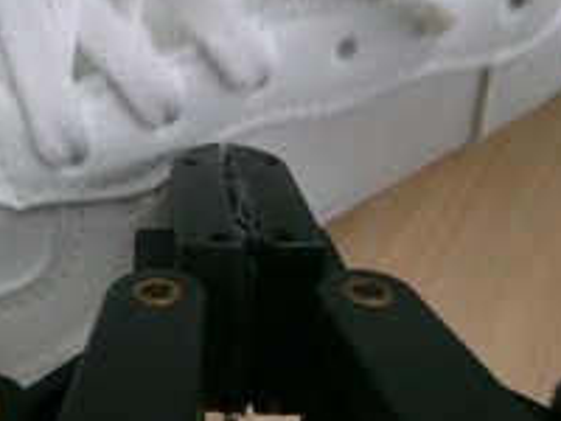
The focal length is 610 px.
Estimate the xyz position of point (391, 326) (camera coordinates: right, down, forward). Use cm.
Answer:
(1.2, 1.3, 7.0)

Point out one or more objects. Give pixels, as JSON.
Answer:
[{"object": "laces", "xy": [130, 7]}]

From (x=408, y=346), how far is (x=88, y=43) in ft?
0.27

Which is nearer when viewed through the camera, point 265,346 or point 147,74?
point 265,346

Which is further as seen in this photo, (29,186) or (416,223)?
(416,223)

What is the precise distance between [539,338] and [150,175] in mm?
183

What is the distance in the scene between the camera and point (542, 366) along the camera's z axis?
0.784 feet

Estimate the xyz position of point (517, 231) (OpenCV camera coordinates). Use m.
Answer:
(0.088, 0.008, 0.253)

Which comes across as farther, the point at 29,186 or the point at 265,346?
the point at 29,186

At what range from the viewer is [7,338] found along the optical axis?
11.1 centimetres

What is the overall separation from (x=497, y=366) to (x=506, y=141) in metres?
0.09

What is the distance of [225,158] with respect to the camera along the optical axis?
102 mm

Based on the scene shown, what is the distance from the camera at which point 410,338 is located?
0.225ft

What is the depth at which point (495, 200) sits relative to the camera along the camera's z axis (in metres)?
0.25

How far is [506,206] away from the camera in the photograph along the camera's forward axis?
0.25 meters

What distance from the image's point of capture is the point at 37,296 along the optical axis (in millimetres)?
113

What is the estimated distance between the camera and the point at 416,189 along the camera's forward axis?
230mm
